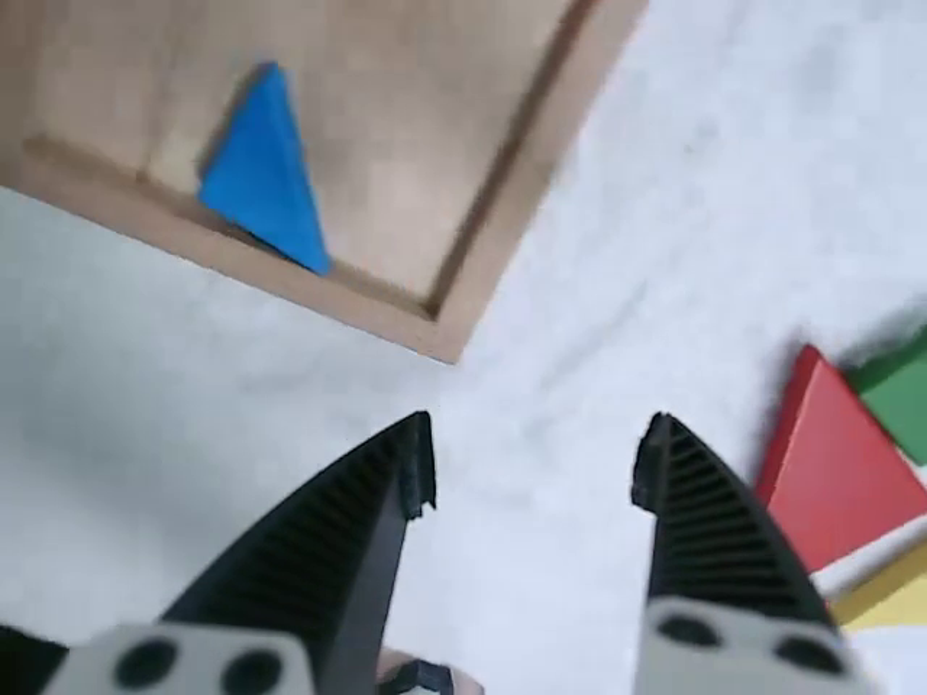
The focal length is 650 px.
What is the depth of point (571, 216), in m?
0.160
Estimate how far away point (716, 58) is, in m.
0.144
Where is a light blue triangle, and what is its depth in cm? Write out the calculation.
Location: (265, 175)
Edge pixels: (197, 192), (306, 165)
Span in pixels = √((306 - 197)² + (192 - 165)²) = 112 px
True span ≈ 2.6 cm
Depth = focal length × true span / span in pixels = 650 × 2.6 / 112 = 15.1 cm
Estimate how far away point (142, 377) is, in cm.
18.2
